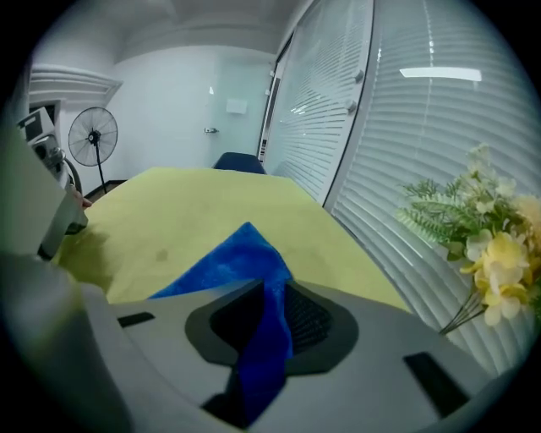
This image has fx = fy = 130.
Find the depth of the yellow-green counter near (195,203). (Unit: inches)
8.7 inches
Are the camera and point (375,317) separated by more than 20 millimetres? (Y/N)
Y
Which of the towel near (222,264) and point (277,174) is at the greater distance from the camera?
Point (277,174)
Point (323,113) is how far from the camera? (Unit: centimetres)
35.2 centimetres
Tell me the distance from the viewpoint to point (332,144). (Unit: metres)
0.316 metres
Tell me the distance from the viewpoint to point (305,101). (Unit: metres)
0.475 metres
